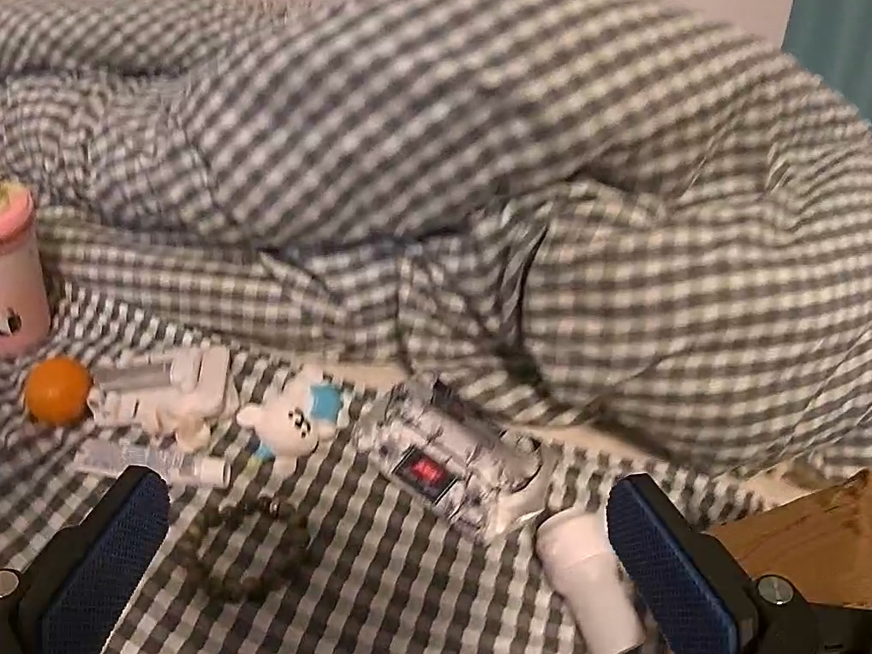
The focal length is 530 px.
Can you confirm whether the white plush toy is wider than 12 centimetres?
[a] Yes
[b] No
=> b
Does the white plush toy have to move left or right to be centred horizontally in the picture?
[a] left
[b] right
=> b
